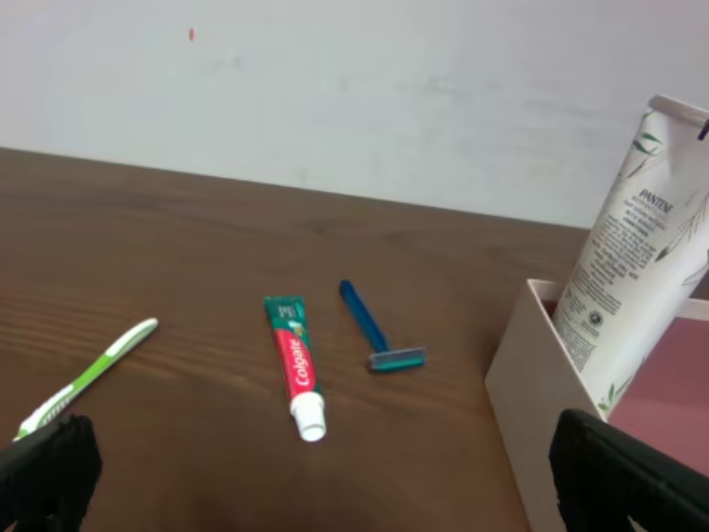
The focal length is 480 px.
> In this picture, how far from the camera is the white lotion tube at column 702, row 163?
[a] 20.6 cm
[b] 43.8 cm
[a]
> The white lotion tube at column 702, row 163, relative to the gripper: left side or right side?
[a] left
[b] right
[b]
> What is the depth gap between the gripper fingertips and the toothpaste tube at column 285, row 305, along the approach direction only?
[a] 6.9 cm
[b] 3.5 cm
[c] 13.7 cm
[d] 27.0 cm
[d]
> Give me the fingertip distance to the toothbrush at column 127, row 339.
[a] 47.5 cm
[b] 28.1 cm
[b]
> left or right of the gripper, the toothpaste tube at column 285, row 305?
[a] right
[b] left
[b]
> you need to point at the white lotion tube at column 702, row 163 - up or down in your camera picture?
[a] down
[b] up
[b]
